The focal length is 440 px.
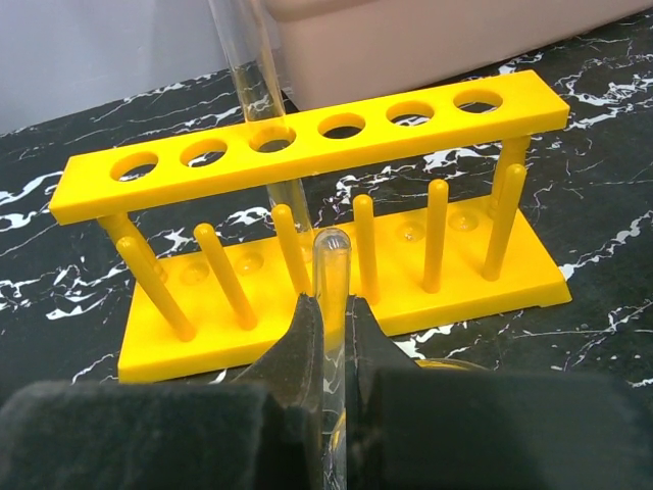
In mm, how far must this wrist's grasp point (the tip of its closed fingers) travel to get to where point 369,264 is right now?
61

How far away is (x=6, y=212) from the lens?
352 millimetres

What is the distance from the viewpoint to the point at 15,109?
1.609 feet

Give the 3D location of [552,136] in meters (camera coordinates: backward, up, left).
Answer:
(-0.323, 0.081, -0.169)

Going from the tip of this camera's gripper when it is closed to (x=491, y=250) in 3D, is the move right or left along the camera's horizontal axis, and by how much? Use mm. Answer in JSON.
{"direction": "right", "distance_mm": 82}

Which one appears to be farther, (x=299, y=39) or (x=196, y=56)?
(x=196, y=56)

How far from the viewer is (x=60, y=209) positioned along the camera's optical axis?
0.19 m

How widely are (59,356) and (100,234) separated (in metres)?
0.10

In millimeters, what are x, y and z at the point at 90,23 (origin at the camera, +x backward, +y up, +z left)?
(-466, 229, 244)

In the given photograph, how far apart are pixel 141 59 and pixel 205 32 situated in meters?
0.08

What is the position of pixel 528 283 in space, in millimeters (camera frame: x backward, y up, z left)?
(-219, -19, -102)

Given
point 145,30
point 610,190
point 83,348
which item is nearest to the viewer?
point 83,348

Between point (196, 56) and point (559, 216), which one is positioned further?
point (196, 56)

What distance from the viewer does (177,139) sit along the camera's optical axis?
210mm

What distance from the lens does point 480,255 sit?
235 millimetres

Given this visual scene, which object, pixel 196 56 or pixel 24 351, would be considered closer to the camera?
pixel 24 351

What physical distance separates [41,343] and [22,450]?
27.0cm

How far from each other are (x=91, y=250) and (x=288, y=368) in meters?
0.27

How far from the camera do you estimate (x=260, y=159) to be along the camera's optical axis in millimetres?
191

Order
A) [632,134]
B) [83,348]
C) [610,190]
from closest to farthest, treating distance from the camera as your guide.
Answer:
1. [83,348]
2. [610,190]
3. [632,134]

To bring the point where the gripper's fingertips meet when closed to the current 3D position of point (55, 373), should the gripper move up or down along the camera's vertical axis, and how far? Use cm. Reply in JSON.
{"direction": "down", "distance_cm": 5.0}

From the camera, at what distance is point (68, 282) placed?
0.945 feet

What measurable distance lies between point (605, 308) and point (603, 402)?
0.736 feet

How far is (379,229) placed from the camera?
25.9cm

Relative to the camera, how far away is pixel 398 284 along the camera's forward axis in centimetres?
23.0

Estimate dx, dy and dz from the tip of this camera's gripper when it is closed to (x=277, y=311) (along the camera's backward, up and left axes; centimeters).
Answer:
(-7.9, -1.5, 2.3)

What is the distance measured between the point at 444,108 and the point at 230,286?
0.413 ft
